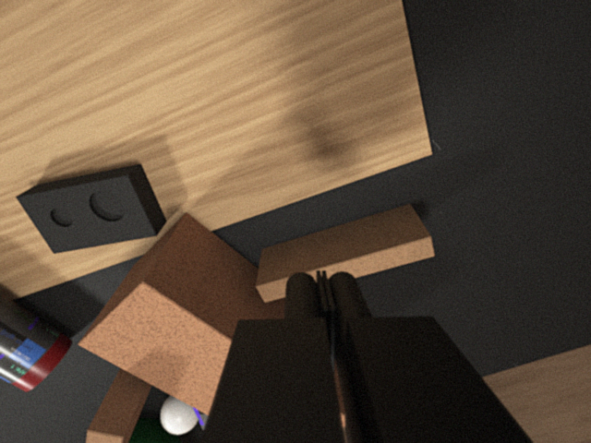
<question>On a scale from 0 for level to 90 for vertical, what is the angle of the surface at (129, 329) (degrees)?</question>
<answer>0°</answer>
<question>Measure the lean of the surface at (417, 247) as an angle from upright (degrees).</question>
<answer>90°</answer>
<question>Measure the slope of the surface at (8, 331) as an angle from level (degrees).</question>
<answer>69°</answer>
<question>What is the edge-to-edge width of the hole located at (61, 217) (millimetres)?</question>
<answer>16 millimetres</answer>
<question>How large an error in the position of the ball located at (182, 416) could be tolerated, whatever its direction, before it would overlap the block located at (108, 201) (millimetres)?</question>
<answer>205 millimetres</answer>
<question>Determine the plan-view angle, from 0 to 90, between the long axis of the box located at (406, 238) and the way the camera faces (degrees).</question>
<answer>69°</answer>
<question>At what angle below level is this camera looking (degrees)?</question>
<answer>61°</answer>
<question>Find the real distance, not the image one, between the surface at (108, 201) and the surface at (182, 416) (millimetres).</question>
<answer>250 millimetres</answer>
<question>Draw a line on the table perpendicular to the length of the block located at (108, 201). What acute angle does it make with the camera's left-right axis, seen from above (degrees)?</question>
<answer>78°</answer>
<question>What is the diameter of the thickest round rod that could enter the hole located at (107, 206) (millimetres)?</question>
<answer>26 millimetres</answer>
